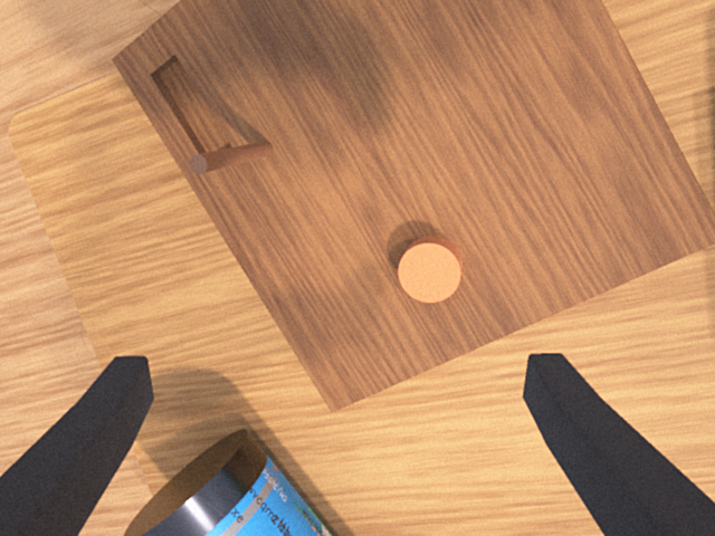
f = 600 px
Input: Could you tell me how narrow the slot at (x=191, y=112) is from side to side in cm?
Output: ~1.5 cm
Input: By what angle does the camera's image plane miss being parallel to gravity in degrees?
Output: ~70°
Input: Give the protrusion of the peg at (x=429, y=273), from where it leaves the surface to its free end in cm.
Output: ~1.3 cm
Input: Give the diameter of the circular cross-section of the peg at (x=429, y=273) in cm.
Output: ~2.3 cm
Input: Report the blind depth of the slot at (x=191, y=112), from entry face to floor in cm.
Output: ~0.7 cm
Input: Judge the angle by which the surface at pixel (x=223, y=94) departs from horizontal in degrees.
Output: ~0°
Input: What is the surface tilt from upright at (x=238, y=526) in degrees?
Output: ~38°
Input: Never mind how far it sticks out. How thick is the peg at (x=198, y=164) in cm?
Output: ~0.6 cm
